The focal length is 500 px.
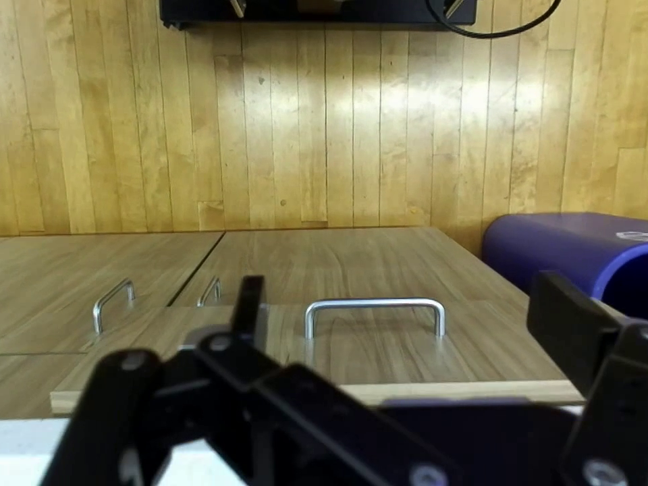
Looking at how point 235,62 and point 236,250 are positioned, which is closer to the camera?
point 236,250

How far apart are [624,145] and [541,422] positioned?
1198 millimetres

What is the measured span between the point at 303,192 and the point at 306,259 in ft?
1.038

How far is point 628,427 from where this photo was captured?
8.3cm

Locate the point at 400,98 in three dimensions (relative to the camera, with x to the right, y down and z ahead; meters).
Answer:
(0.162, -0.307, 1.063)

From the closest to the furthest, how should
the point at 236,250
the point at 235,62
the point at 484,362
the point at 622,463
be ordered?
the point at 622,463
the point at 484,362
the point at 236,250
the point at 235,62

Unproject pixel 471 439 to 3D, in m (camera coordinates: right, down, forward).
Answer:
(0.026, 0.035, 0.089)

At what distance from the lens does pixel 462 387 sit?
378mm

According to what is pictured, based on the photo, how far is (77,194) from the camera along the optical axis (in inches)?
41.27

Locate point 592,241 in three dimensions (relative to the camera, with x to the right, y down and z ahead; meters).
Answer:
(0.394, -0.001, 0.745)

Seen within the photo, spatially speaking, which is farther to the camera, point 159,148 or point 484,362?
point 159,148

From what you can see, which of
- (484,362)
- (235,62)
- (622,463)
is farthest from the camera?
(235,62)

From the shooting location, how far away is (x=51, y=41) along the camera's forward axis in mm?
991

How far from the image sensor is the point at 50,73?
1002mm

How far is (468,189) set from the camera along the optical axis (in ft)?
3.648

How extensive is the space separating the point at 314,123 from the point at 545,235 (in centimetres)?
50.4

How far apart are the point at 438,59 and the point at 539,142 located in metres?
0.287

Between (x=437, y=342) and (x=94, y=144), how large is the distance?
0.880 m

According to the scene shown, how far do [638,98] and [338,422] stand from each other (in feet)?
4.060

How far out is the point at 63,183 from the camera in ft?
3.422

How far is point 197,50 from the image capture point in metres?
1.011

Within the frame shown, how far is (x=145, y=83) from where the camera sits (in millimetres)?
1016

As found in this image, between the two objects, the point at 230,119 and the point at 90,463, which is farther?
the point at 230,119
